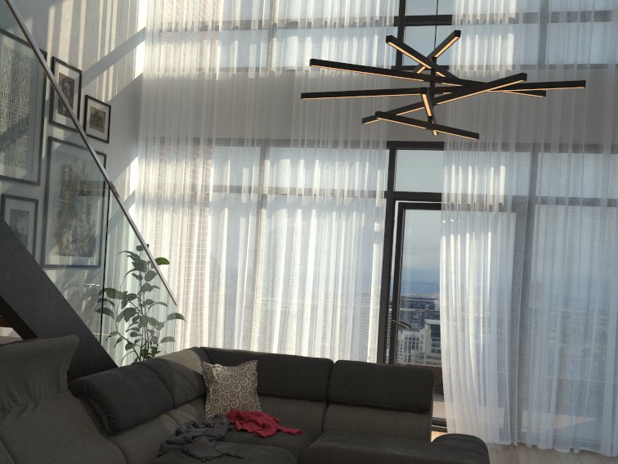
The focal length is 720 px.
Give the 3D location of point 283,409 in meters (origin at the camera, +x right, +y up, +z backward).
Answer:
(-0.16, -1.12, -4.55)

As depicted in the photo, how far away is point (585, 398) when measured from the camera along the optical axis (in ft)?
18.9

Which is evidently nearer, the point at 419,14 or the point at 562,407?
the point at 562,407

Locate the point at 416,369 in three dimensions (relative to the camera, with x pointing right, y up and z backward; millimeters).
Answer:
(683, -874, -4602)

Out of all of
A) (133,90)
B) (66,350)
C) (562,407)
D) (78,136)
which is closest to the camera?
(66,350)

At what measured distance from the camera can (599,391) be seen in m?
5.82

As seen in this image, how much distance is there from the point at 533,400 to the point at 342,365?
6.92 feet

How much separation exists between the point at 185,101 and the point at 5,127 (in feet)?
11.8

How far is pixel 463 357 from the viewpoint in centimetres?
580

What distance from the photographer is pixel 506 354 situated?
587cm

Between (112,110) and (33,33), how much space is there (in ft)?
4.09

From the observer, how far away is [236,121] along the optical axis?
6.50 meters

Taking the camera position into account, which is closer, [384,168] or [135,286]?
[135,286]

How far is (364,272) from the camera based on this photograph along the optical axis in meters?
6.18

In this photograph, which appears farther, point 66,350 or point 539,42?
point 539,42

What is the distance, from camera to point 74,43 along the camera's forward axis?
574 centimetres

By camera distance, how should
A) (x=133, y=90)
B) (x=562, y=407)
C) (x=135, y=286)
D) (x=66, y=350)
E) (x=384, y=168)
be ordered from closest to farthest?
(x=66, y=350)
(x=135, y=286)
(x=562, y=407)
(x=384, y=168)
(x=133, y=90)

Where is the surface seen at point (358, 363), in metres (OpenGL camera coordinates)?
(0.32, -0.85, -4.69)

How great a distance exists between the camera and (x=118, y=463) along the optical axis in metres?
3.25

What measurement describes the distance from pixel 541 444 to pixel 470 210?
196 centimetres

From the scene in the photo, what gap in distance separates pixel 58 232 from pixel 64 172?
0.30 m

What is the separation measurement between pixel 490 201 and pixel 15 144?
4.03 m

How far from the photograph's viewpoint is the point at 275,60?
21.7ft
